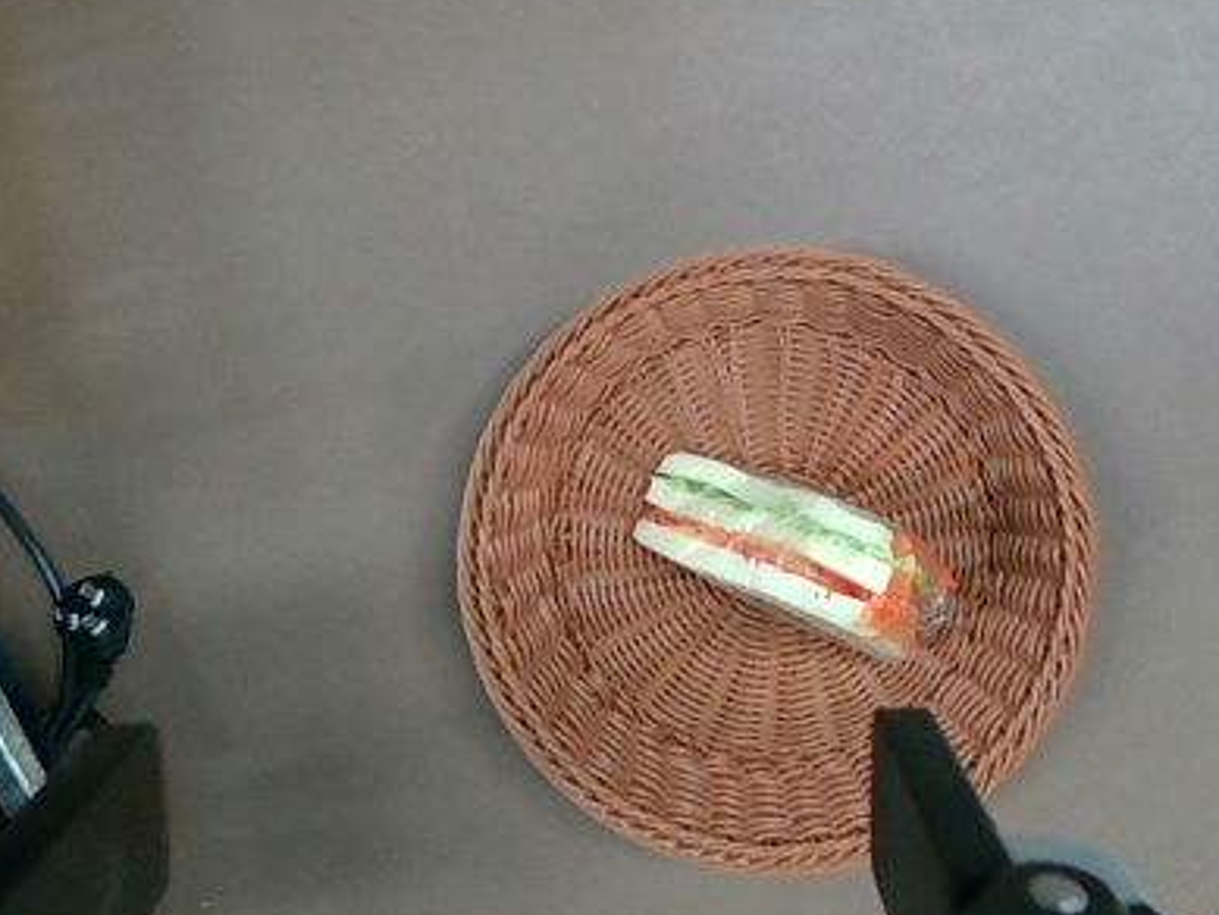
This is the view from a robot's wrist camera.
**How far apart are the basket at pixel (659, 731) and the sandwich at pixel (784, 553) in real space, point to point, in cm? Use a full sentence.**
In the real scene, the basket at pixel (659, 731) and the sandwich at pixel (784, 553) are separated by 14.7cm, point to point.

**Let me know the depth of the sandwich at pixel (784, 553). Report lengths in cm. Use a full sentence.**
The distance from the camera to the sandwich at pixel (784, 553) is 51.7cm.

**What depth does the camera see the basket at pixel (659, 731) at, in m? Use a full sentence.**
The basket at pixel (659, 731) sits 0.604m from the camera.

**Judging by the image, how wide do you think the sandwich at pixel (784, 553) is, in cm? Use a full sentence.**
The width of the sandwich at pixel (784, 553) is 5.2cm.

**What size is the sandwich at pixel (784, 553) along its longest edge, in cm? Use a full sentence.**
At its longest, the sandwich at pixel (784, 553) measures roughly 15.4cm.

